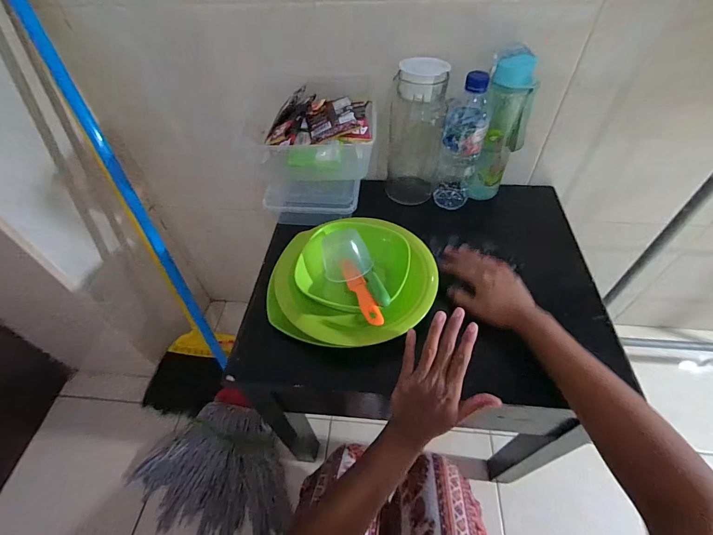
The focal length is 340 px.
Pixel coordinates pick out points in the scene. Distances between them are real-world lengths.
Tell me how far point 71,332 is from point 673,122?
146.5 cm

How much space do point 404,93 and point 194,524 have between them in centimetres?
96.5

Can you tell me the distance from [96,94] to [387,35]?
0.556 m

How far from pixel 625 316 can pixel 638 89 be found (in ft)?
2.217

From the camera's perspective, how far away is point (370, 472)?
1.245ft

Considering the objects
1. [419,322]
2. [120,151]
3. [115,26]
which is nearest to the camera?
[419,322]

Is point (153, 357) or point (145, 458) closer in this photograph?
point (145, 458)

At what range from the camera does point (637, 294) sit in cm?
94.0

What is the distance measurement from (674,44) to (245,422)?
1.112 m

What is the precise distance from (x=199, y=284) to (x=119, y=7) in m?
0.687

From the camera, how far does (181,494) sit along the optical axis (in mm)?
791

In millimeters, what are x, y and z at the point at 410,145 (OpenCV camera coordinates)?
(96, -215, 610)

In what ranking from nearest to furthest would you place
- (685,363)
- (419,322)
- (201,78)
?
(419,322)
(201,78)
(685,363)

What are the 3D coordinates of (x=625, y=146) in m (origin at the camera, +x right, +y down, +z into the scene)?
(0.513, -0.230, 0.656)

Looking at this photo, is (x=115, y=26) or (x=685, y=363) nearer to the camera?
(x=115, y=26)

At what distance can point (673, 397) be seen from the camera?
3.399 feet

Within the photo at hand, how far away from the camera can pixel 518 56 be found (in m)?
0.483

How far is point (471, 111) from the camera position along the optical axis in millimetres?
510

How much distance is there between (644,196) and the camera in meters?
0.692

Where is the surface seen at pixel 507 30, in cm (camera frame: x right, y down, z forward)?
(21.8, -34.1, 49.8)

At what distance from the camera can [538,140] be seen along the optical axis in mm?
625

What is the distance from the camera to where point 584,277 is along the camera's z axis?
530 mm
